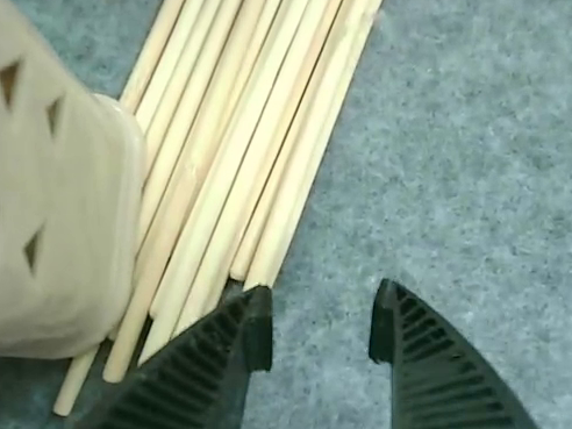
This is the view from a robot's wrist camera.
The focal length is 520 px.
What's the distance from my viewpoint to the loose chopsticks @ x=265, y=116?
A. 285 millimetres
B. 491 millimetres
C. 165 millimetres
C
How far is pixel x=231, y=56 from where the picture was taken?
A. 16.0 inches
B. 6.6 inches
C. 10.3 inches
B
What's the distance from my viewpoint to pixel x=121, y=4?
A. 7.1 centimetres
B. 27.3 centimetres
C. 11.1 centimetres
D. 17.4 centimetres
D
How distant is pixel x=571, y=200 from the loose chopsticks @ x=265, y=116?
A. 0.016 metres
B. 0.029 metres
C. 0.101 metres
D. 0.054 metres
C
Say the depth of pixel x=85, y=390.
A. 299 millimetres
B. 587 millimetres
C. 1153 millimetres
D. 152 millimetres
D
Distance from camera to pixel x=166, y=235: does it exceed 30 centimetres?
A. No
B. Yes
A
